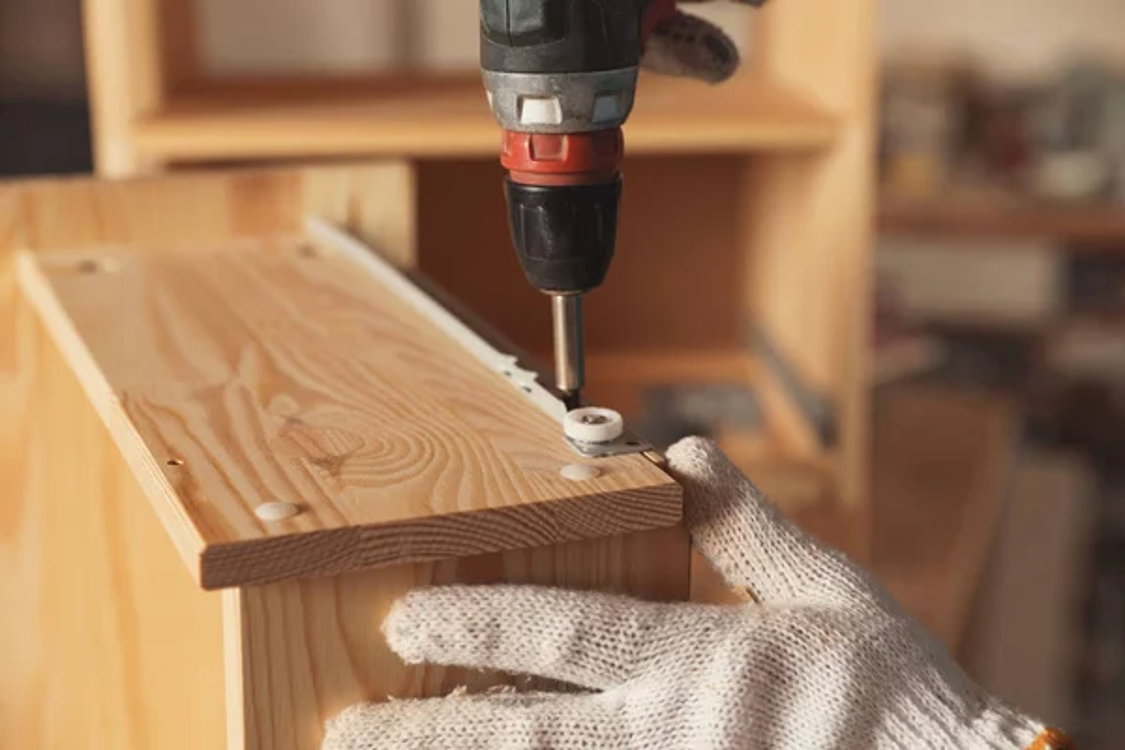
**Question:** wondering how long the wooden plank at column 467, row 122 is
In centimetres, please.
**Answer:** 40.7 centimetres

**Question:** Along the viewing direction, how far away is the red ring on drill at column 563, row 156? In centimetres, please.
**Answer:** 83.2 centimetres

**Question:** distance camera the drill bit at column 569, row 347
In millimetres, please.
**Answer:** 865 millimetres

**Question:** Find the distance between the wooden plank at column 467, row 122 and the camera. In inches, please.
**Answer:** 58.6 inches

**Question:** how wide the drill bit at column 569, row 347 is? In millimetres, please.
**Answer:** 9 millimetres

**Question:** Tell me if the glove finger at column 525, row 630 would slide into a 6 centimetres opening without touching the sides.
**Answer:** yep

